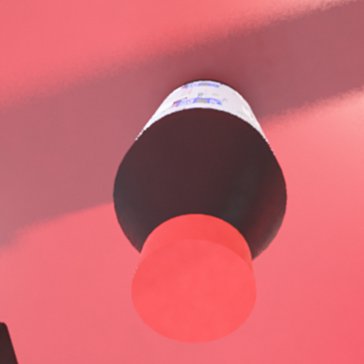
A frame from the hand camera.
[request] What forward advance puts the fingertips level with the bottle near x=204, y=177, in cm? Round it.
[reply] About 4cm along the axis.
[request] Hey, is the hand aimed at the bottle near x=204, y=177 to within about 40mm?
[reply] yep
